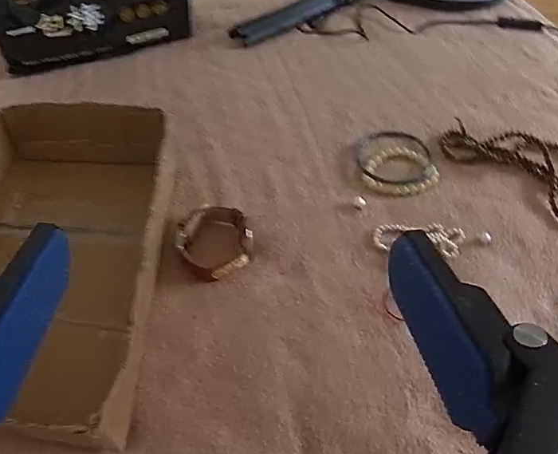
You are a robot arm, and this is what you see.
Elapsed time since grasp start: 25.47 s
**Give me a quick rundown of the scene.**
An open cardboard box sits on the left of a pinkish cloth, with jewelry such as a brown watch, bracelets, a braided cord and small pearl-like pieces spread to its right. Two blue and black gripper fingers reach in from the lower edges. A dark printed box and some black items are at the back.

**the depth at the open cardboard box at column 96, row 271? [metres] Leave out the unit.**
0.341

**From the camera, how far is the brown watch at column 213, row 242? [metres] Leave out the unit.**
0.366

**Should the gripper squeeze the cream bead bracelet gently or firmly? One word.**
Gently

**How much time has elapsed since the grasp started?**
25.47 s

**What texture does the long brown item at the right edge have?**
Braided, rope-like

